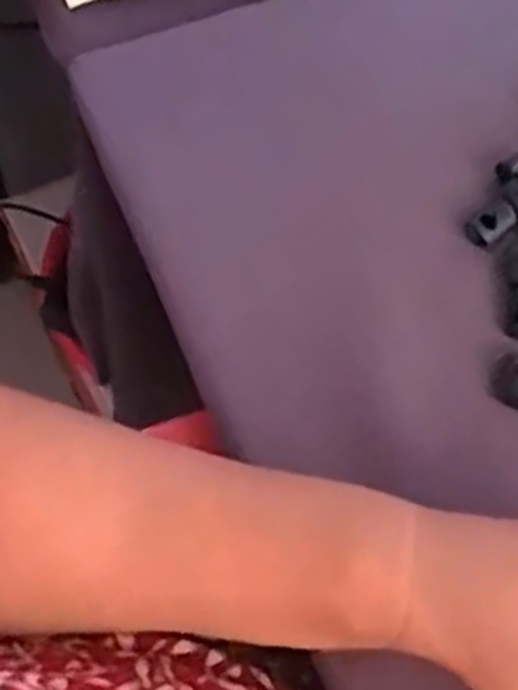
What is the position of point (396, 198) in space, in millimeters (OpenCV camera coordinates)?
(60, -63, 413)

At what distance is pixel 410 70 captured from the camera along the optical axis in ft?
1.424

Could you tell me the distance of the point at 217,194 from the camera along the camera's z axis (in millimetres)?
420

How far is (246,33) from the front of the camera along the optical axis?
1.454 feet

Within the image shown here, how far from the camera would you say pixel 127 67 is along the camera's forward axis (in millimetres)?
440

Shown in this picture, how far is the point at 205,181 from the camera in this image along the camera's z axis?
42.1cm

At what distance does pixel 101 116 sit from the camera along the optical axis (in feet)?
1.409

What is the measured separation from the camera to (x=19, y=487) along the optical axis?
0.302m

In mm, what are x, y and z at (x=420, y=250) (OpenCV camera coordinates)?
(68, -40, 402)

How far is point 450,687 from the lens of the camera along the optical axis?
12.24 inches

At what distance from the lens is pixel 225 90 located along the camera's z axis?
0.435 meters

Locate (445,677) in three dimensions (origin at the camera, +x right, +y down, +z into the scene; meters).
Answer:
(0.061, 0.108, 0.312)
